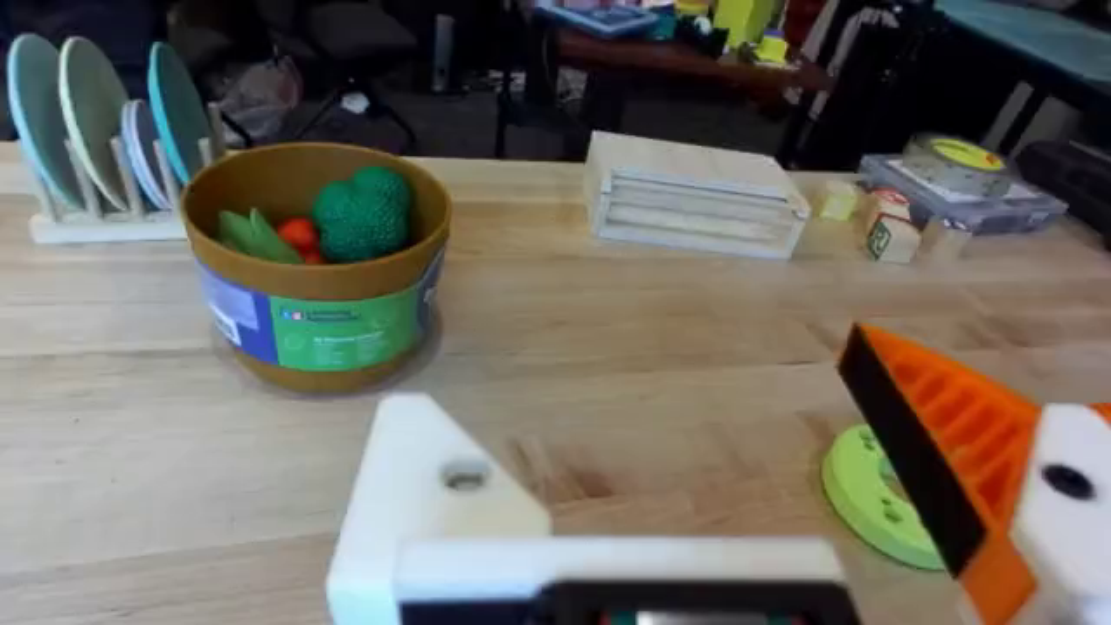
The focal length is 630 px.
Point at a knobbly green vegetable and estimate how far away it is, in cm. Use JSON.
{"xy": [361, 207], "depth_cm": 35.9}
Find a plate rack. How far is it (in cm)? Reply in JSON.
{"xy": [108, 228], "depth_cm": 43.9}
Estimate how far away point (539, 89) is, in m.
2.98
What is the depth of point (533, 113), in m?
3.01
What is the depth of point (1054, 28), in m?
2.11
